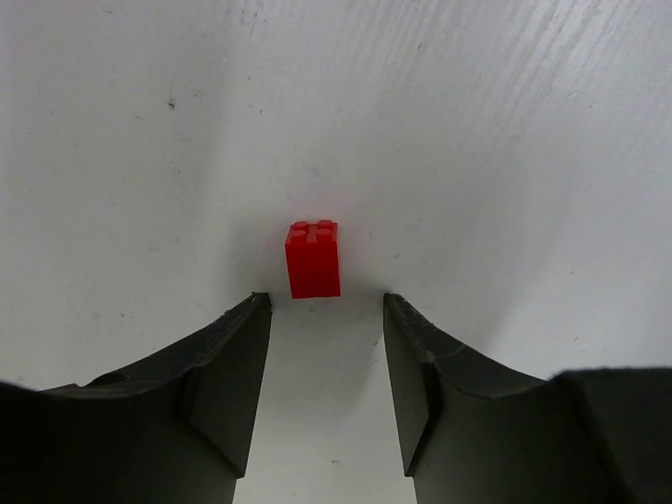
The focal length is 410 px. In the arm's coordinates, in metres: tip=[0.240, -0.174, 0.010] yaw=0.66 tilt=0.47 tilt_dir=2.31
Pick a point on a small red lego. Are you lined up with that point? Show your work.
Small red lego: pixel (314, 259)
Spot straight below the gripper: (323, 301)
Error right in the image ≈ -0.001 m
Error up in the image ≈ 0.023 m
Image right, in the arm's axes = (cos(yaw), sin(yaw)) = (cos(0.66), sin(0.66)) = (0.790, 0.613)
Image up, in the arm's axes = (-sin(yaw), cos(yaw)) = (-0.613, 0.790)
Move = error right · image right + error up · image up = -0.001 · (0.790, 0.613) + 0.023 · (-0.613, 0.790) = (-0.015, 0.018) m
Target = tip + move = (0.240, -0.174) + (-0.015, 0.018) = (0.225, -0.156) m
Length of the move = √((-0.015)² + 0.018²) = 0.023 m
Lined up (within 0.02 m)? 0.023 ≥ 0.02, so no
